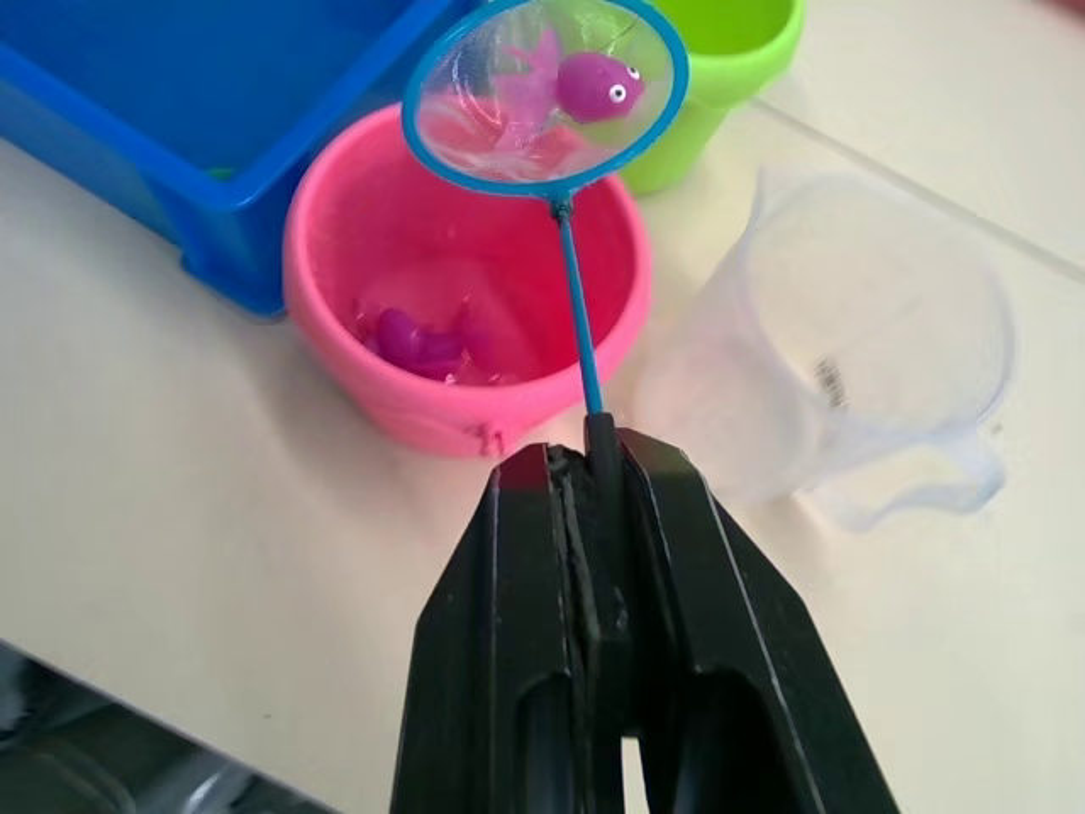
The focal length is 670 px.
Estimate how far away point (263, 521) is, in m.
0.243
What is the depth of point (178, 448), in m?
0.246
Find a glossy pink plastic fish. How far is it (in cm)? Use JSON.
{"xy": [595, 80], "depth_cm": 17.5}
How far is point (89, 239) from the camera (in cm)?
26.6
